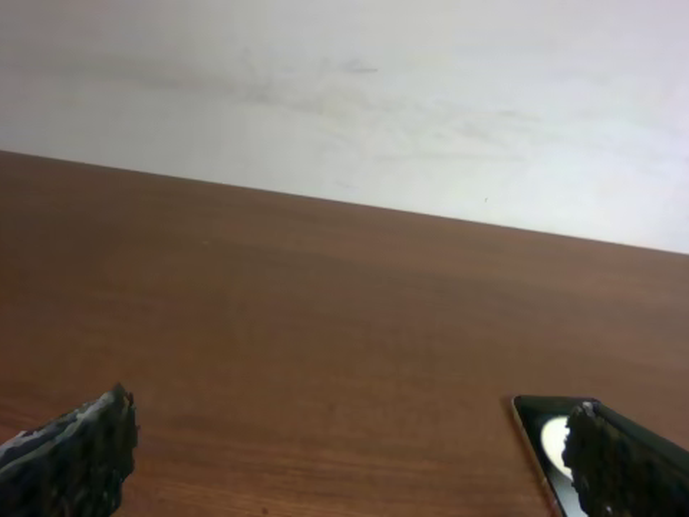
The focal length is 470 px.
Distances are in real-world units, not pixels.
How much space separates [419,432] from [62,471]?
267 millimetres

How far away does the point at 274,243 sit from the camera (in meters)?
0.514

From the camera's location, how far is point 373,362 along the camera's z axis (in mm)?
365

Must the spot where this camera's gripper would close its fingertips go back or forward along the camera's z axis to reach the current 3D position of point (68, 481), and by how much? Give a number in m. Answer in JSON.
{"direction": "back", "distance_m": 0.020}

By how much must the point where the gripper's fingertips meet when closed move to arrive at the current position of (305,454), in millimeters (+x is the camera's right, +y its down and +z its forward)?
(-27, 87, 192)

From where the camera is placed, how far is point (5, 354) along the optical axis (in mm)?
336

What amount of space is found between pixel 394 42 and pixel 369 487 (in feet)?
1.524

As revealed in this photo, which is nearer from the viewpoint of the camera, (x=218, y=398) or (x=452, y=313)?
(x=218, y=398)

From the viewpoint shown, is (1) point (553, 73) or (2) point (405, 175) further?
(2) point (405, 175)

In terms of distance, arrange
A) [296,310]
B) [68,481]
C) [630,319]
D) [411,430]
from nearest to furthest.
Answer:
1. [68,481]
2. [411,430]
3. [296,310]
4. [630,319]

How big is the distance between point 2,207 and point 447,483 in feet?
1.762

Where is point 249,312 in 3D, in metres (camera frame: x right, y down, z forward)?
(-0.082, 0.046, 0.405)

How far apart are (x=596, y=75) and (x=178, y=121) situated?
51.2cm

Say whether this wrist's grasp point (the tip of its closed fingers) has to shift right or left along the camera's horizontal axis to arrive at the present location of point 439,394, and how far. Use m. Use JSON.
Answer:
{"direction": "right", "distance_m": 0.068}

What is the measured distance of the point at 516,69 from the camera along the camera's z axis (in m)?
0.529

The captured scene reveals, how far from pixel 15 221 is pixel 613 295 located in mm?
643

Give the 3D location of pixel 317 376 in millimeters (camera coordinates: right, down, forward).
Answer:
(-19, 87, 345)

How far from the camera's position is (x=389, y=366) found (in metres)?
0.362

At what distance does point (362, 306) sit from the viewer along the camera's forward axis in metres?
0.428

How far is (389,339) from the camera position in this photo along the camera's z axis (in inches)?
15.36

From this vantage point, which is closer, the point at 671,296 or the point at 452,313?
the point at 452,313

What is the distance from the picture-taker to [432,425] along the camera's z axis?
1.033 feet

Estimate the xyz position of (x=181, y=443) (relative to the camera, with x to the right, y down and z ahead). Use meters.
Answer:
(-0.099, 0.113, 0.287)

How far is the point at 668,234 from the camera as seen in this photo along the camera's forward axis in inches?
23.67

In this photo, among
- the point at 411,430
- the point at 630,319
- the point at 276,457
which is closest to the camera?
the point at 276,457

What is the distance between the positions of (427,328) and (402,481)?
156mm

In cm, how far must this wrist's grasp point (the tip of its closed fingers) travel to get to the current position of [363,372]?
26.5
